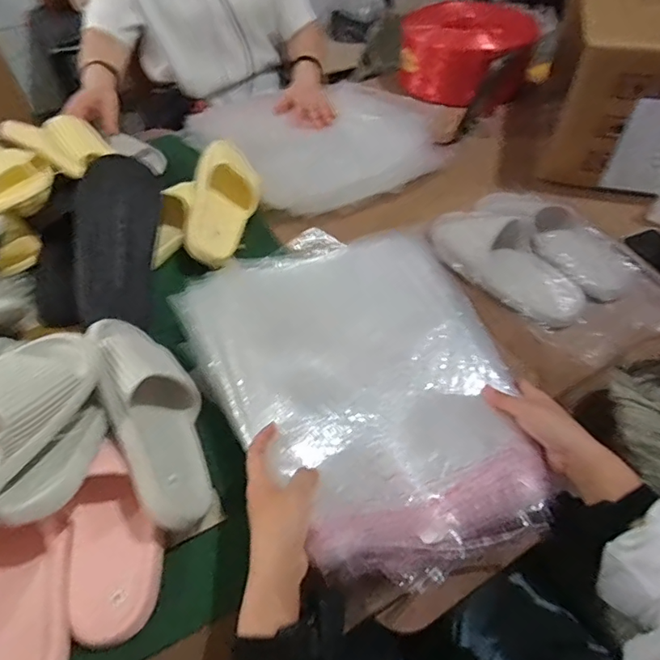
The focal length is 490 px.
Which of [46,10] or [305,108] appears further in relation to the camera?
[46,10]

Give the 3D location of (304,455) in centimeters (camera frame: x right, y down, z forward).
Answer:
(-2.5, 12.5, 49.2)

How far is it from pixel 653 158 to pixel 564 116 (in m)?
0.153

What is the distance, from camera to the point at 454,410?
557 mm

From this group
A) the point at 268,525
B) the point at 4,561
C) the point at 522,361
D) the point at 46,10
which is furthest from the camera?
the point at 46,10

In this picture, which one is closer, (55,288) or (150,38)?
(55,288)

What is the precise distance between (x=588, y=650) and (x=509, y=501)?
0.229 meters

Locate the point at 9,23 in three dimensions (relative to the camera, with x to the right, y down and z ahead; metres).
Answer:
(-1.192, -1.138, 1.834)

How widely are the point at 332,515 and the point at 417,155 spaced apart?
680 mm

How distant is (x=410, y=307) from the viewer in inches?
25.39

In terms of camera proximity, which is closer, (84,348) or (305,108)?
(84,348)

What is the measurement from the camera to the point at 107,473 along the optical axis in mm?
494

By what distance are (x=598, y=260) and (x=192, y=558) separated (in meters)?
0.647

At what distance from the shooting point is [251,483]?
458 millimetres

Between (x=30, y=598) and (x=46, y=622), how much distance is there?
30 millimetres

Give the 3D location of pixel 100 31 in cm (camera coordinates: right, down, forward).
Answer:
(-44.5, -57.8, 95.8)

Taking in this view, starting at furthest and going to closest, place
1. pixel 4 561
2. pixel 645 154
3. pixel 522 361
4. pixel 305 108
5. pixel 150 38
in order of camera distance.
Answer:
pixel 150 38
pixel 305 108
pixel 645 154
pixel 522 361
pixel 4 561

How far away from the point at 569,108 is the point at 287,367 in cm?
63.5

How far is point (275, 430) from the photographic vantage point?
508 mm

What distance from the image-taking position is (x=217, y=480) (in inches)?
21.27

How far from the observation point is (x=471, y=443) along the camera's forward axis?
53.3 centimetres

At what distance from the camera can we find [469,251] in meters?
0.710

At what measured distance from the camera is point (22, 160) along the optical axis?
71.3cm
